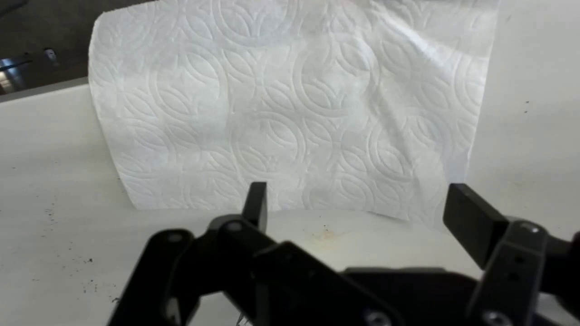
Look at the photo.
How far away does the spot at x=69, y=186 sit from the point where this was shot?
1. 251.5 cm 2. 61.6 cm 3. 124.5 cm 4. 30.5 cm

4

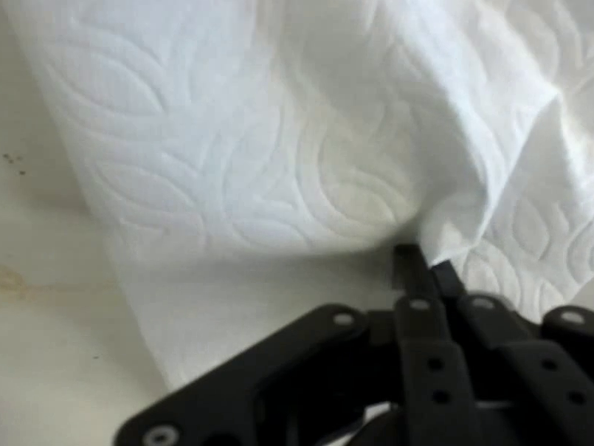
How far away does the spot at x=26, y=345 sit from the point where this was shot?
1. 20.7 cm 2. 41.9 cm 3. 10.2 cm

1

